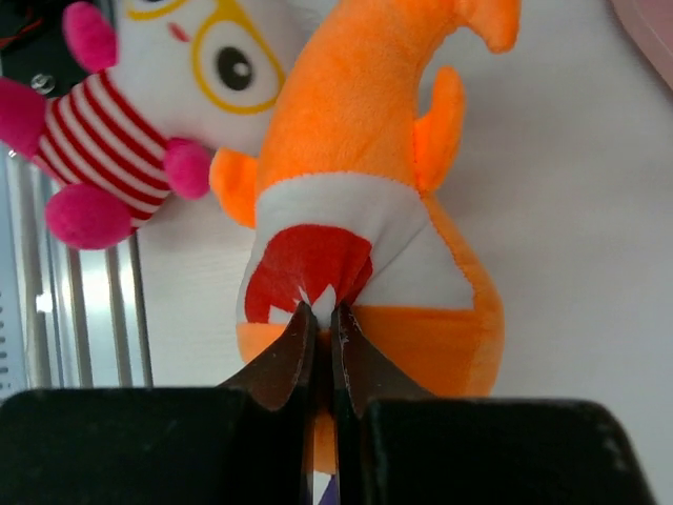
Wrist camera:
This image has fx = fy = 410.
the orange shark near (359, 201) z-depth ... 146 millimetres
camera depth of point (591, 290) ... 267 millimetres
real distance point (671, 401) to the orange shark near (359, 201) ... 260 millimetres
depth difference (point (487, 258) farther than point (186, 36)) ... 58 millimetres
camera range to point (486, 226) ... 275 millimetres
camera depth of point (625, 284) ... 265 millimetres
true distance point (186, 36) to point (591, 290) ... 287 millimetres
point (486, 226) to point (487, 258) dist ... 21 millimetres
